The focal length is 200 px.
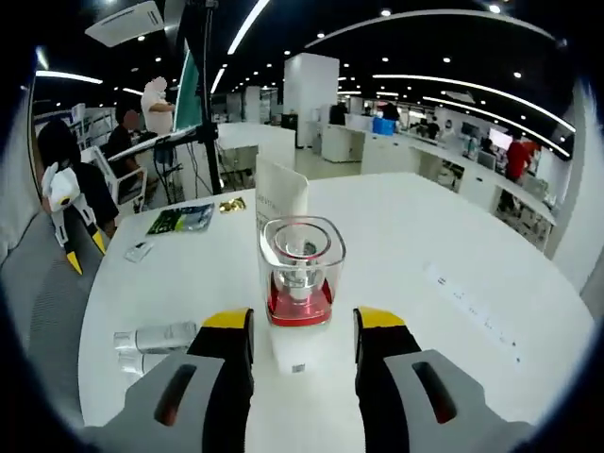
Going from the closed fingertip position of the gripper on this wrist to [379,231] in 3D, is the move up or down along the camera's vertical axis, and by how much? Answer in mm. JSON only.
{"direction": "up", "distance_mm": 36}

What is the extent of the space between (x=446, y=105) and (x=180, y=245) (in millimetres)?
6470

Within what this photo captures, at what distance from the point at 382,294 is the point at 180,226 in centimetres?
40.3

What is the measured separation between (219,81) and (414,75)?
5.366 meters

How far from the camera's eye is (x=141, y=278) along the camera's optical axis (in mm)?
241

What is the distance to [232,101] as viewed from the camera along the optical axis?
4813mm

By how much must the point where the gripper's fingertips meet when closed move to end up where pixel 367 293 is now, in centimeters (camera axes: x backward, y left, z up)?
(-13.2, -7.9, -4.6)

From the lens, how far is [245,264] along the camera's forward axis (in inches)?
11.79

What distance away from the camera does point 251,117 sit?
502.0 cm

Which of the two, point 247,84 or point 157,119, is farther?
point 247,84

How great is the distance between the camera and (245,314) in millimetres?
92

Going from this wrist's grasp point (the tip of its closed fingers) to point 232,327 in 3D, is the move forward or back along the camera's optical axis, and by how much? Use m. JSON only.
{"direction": "back", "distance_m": 0.048}

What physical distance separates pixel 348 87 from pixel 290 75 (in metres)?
1.935

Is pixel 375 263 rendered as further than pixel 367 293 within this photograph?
Yes

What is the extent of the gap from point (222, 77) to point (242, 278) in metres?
6.264

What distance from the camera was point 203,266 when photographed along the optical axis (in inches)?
11.28

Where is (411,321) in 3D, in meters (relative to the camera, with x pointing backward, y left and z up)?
(-0.215, -0.143, -0.132)

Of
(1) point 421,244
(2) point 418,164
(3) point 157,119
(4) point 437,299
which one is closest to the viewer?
(4) point 437,299

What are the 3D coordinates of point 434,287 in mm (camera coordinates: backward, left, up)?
(-262, -214, -106)

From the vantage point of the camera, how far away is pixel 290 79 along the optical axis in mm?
3834

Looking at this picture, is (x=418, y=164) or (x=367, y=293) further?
(x=418, y=164)

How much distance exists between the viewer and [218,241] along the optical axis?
0.346 metres

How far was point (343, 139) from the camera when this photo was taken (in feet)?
11.141

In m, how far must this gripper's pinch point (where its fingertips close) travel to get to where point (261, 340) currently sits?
0.119

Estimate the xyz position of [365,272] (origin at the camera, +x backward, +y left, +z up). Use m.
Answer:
(-0.296, -0.097, -0.078)

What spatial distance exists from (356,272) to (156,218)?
1.535 ft

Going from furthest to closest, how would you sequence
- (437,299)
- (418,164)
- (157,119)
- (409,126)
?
(409,126)
(418,164)
(157,119)
(437,299)
